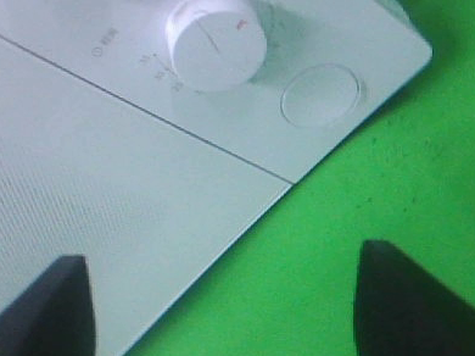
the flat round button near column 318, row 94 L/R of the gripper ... Right.
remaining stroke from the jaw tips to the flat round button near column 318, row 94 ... 14.8 centimeters.
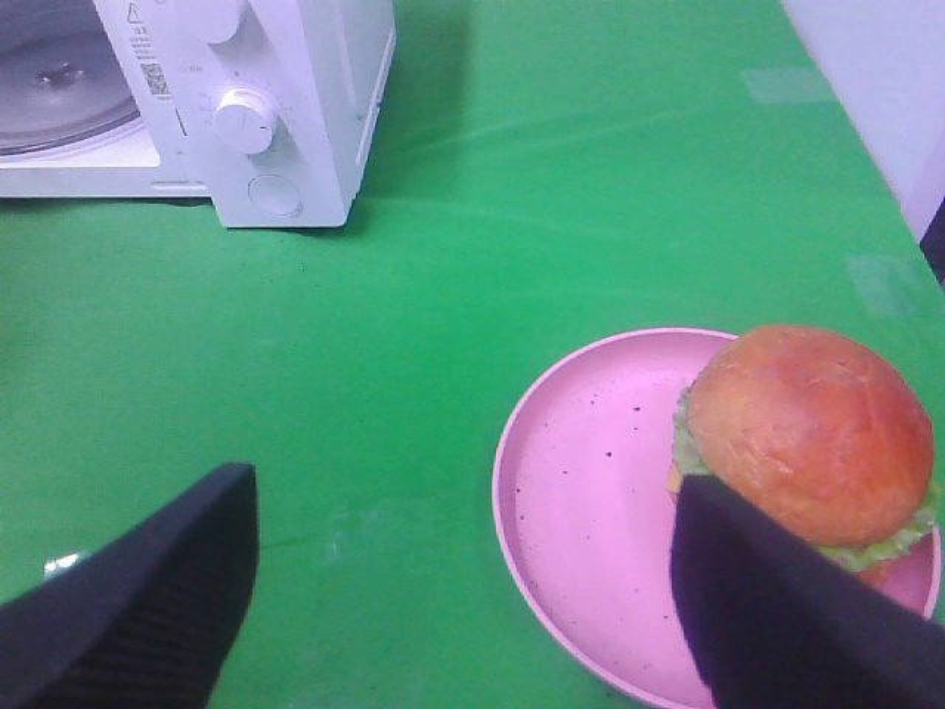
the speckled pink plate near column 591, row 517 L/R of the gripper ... Right.
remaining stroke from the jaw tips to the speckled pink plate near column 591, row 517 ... 21.7 centimeters.
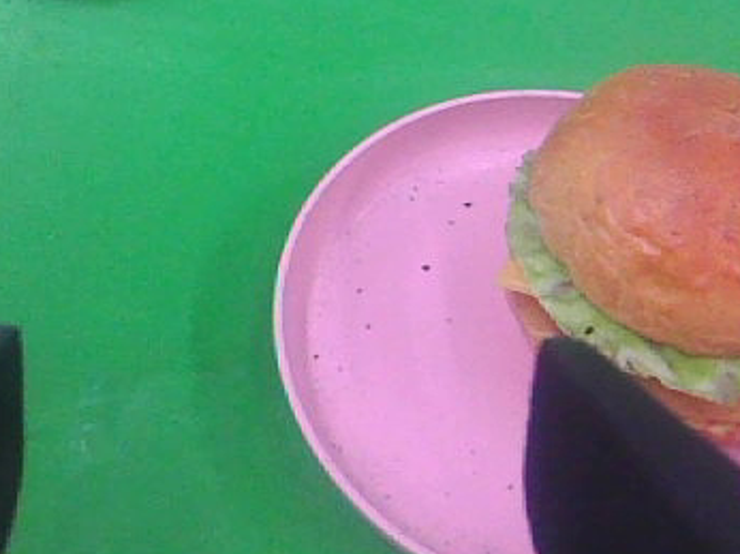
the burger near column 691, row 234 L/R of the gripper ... Right.
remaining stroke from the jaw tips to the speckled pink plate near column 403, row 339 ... 24.8 centimeters.
